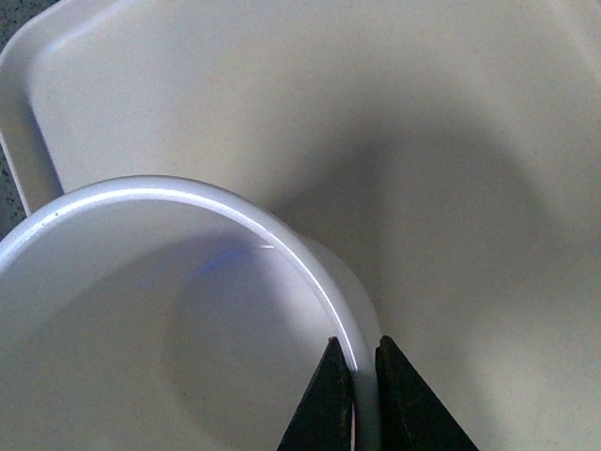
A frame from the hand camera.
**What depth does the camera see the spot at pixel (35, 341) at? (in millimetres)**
Around 116 mm.

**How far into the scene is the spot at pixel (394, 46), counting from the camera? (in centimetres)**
Around 18.4 cm.

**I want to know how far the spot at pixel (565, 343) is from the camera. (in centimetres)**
Around 15.7 cm.

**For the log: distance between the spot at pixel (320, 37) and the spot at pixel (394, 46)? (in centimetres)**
Around 2.9 cm.

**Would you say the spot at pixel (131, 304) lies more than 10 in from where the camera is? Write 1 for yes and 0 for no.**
0

